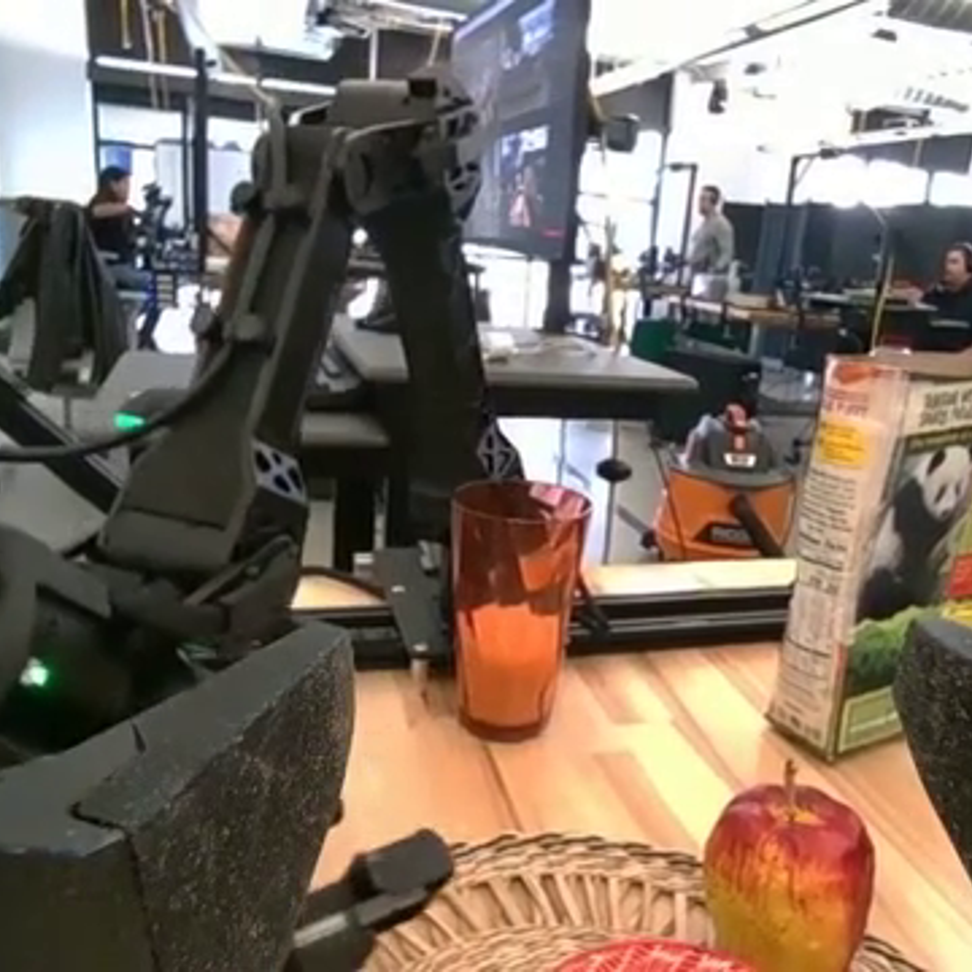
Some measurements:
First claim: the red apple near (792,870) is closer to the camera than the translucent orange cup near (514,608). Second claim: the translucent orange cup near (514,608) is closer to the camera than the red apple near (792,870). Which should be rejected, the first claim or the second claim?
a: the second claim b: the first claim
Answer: a
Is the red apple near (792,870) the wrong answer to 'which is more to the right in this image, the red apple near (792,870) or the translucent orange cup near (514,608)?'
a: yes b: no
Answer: b
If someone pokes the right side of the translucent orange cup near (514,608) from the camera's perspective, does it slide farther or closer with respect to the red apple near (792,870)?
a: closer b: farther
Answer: b
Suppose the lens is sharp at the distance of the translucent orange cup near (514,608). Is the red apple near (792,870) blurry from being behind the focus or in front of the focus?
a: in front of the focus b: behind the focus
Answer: a
